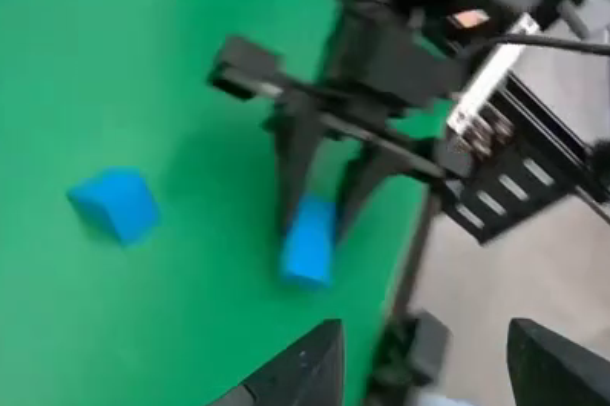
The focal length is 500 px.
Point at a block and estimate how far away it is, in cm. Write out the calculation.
Pixel: (112, 198)
Edges: (99, 175), (135, 241)
Span in the image = √((135 − 99)² + (241 − 175)²) = 75 px
Physical span ≈ 4.2 cm
Distance = focal length × physical span / span in the image = 500 × 4.2 / 75 = 28.0 cm
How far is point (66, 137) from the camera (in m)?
0.30
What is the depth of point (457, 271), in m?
1.81
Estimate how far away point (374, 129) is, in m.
0.32
